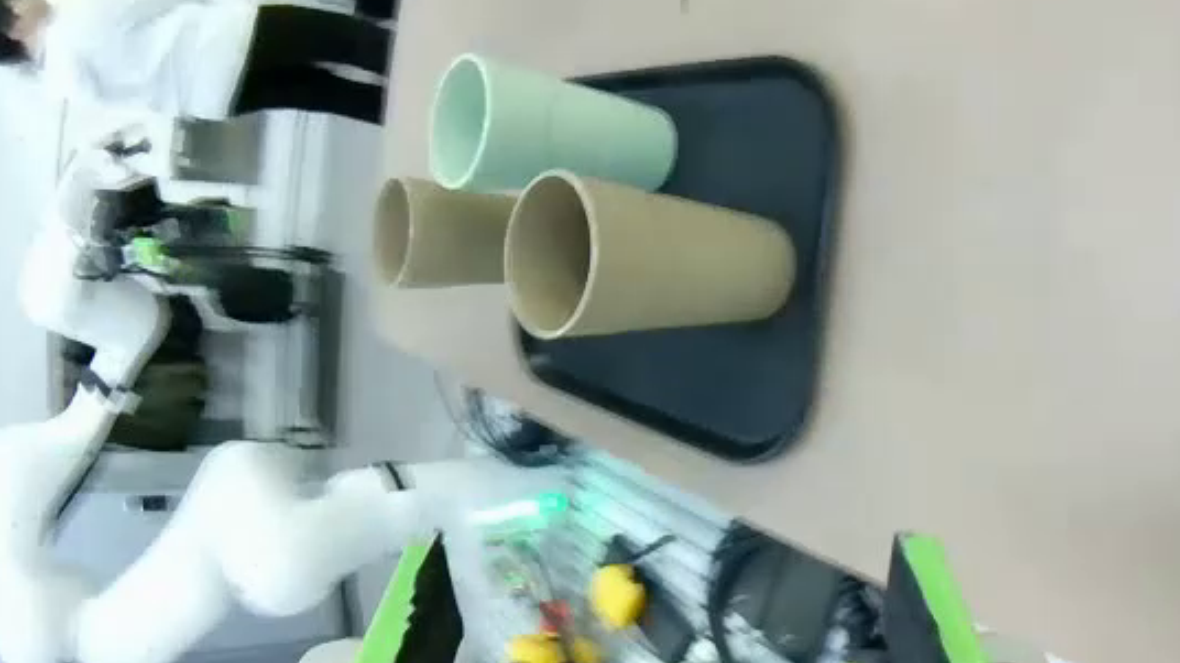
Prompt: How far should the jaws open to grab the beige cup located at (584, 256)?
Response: I'd say 7.4 centimeters.

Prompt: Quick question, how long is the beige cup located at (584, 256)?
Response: About 16.8 centimeters.

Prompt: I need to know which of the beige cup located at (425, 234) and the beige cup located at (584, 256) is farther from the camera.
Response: That's the beige cup located at (425, 234).

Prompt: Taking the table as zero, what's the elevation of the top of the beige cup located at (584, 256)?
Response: Its top is 16.0 centimeters up.

